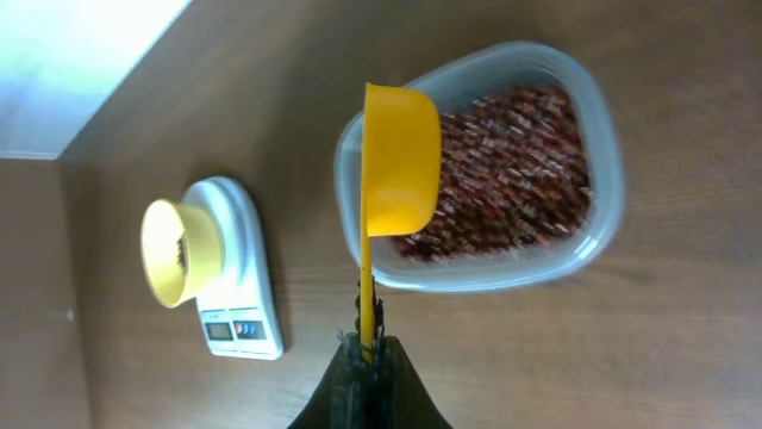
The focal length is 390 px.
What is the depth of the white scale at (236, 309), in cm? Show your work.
Real size ≈ 21.7 cm
Edges: (212, 178), (245, 356)
Size in the image = √((245 − 212)² + (356 − 178)²) = 181 px
Depth = focal length × real size / size in the image = 390 × 21.7 / 181 = 46.8 cm
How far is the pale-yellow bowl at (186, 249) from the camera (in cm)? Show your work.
Real size ≈ 10.7 cm
Edges: (171, 202), (191, 299)
Size in the image = √((191 − 171)² + (299 − 202)²) = 99 px
Depth = focal length × real size / size in the image = 390 × 10.7 / 99 = 42.2 cm
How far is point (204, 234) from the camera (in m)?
0.414
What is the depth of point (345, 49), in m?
0.357
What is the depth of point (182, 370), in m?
0.617
